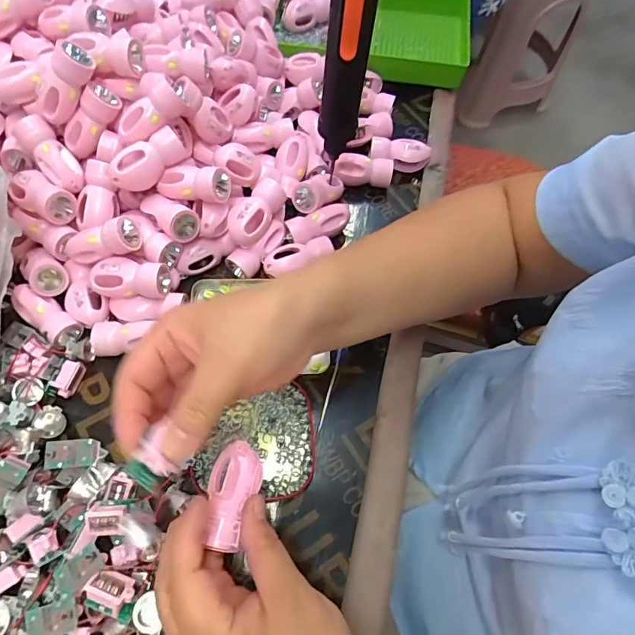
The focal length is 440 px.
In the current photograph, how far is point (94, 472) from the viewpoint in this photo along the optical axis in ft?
1.051

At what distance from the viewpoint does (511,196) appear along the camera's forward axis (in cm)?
36.4

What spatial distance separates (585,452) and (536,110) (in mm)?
1838

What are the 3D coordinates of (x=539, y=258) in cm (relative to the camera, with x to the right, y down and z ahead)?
(17.4, -4.6, 35.4)

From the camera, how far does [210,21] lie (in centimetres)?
49.7

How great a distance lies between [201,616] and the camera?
216 millimetres

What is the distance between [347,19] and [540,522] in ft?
1.071

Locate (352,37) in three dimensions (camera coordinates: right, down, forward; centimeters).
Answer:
(2.3, -19.0, 30.5)

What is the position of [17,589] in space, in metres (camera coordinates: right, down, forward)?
(-0.208, 0.189, 0.297)

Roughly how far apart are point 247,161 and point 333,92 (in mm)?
108

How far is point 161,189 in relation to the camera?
0.394 metres

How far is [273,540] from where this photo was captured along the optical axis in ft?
0.850

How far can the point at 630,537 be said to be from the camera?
198mm

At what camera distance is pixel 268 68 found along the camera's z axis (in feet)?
1.631

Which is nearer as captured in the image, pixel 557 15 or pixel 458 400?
pixel 458 400

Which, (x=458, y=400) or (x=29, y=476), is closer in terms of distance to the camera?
(x=29, y=476)

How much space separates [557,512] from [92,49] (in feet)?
1.543

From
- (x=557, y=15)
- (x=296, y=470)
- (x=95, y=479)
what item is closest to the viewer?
(x=95, y=479)

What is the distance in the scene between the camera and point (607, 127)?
1.893 meters

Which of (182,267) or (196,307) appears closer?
(196,307)

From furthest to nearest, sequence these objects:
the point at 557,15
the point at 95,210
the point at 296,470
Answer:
the point at 557,15 → the point at 95,210 → the point at 296,470

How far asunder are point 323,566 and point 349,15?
38.9cm

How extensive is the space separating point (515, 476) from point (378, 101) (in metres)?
0.441
